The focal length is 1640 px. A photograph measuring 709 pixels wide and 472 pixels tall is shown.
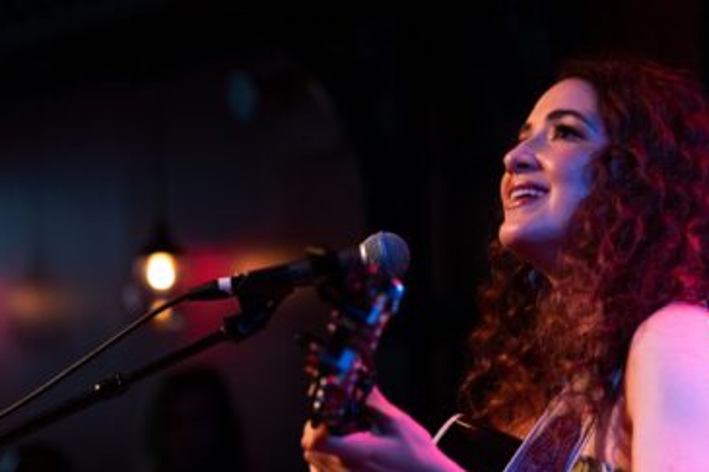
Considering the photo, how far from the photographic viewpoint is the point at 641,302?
7.90 ft

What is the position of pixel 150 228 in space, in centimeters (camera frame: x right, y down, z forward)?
(-100, -4, 799)

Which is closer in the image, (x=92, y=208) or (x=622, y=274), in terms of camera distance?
(x=622, y=274)

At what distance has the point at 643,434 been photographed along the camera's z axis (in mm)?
2209

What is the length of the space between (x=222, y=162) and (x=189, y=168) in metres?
0.27

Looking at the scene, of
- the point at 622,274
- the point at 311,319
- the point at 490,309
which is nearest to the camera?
the point at 622,274

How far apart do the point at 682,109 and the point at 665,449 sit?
0.70 metres

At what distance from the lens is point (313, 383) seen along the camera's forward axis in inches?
75.5

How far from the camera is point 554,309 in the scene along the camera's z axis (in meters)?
2.70

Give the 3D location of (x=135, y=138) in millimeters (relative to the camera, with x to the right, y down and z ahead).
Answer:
(-1106, -489, 8225)

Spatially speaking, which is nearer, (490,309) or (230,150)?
(490,309)

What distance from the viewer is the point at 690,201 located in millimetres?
2578

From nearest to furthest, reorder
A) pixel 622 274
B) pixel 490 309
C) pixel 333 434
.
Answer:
pixel 333 434
pixel 622 274
pixel 490 309

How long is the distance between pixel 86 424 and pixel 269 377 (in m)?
1.57

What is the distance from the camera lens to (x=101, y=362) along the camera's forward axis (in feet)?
27.0

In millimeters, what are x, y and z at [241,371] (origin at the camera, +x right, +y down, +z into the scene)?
(-514, 621, 7478)

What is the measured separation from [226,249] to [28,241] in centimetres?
192

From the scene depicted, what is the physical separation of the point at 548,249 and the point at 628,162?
7.3 inches

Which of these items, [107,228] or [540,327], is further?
[107,228]

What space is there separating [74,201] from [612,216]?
6.43 m

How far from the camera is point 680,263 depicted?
2469mm

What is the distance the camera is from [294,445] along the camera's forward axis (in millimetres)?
7158

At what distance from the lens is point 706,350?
7.45 ft
